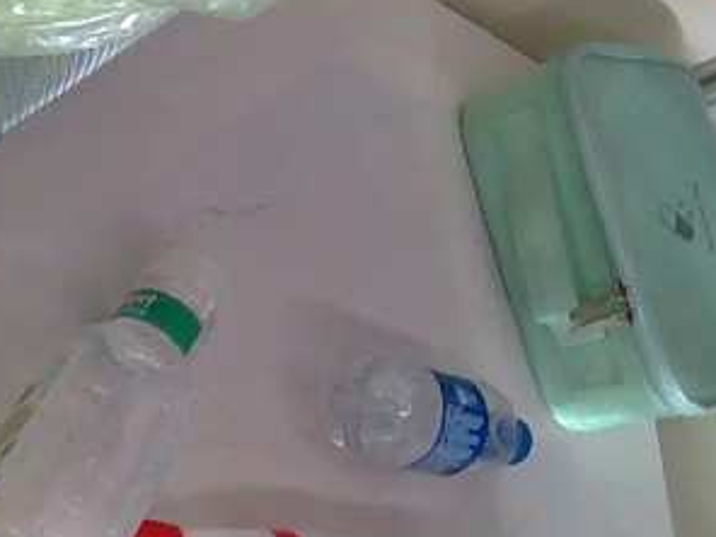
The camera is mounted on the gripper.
(1) What's the depth of the spot at pixel 608,107 in this frame, in centimeters?
Solution: 67.2
(2) What's the depth of the spot at pixel 211,206 in this frame, in centimeters?
Solution: 49.3
(3) What's the depth of the spot at pixel 598,337 in this frame, in centimeters?
Solution: 63.5
(4) What's the depth of the spot at pixel 661,247 in this frame, in centimeters?
Solution: 67.0
(5) What's the depth of the spot at pixel 298,1 in this frame, in centimeters?
Solution: 60.5
